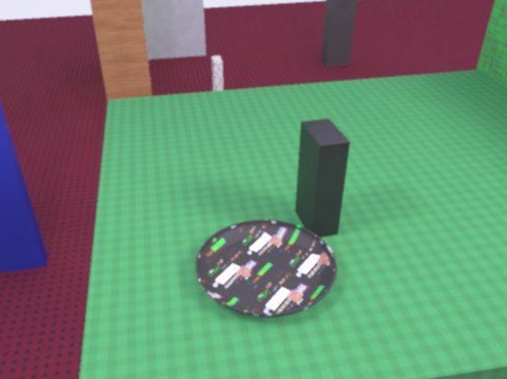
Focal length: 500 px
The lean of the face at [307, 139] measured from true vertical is 1°.
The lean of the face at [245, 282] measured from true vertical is 90°.
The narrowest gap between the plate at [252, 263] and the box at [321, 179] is 4 mm.
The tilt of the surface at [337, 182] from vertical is 0°.
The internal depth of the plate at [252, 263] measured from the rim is 14 mm.
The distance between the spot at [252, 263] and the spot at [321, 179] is 131 mm.
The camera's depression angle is 34°.
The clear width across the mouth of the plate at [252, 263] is 160 mm.
